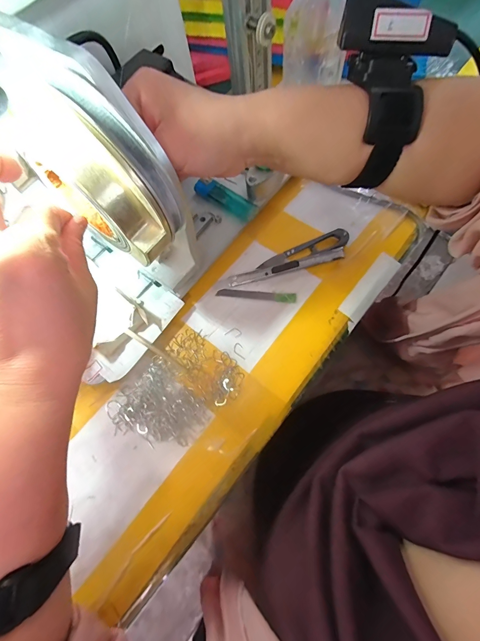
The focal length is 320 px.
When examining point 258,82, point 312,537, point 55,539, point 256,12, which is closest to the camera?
point 55,539

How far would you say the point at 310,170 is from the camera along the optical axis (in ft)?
0.790

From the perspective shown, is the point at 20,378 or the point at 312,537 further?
the point at 312,537

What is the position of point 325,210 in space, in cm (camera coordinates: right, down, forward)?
(9.8, -12.6, 36.7)

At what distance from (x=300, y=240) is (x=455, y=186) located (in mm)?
152

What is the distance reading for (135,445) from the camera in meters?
0.292

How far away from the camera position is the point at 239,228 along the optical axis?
13.57 inches

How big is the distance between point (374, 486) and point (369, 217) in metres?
0.267

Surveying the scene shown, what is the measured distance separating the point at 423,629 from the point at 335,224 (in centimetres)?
33.1

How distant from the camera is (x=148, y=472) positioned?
0.285 m

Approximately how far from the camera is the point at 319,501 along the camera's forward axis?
0.767 feet

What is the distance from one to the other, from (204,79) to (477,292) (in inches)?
18.25

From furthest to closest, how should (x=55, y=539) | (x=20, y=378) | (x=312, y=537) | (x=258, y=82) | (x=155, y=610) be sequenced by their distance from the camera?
(x=155, y=610) → (x=258, y=82) → (x=312, y=537) → (x=55, y=539) → (x=20, y=378)

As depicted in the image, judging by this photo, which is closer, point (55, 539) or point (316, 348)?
point (55, 539)

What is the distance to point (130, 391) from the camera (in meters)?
0.306

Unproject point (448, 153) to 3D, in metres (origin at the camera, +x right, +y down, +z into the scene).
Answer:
(0.146, -0.117, 0.224)

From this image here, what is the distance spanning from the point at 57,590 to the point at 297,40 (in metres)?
0.488

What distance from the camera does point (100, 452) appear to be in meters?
0.291

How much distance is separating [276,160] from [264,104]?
0.040 metres

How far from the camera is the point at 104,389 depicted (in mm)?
312

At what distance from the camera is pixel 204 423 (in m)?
0.292

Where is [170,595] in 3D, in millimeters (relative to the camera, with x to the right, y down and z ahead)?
(-200, 794, 924)
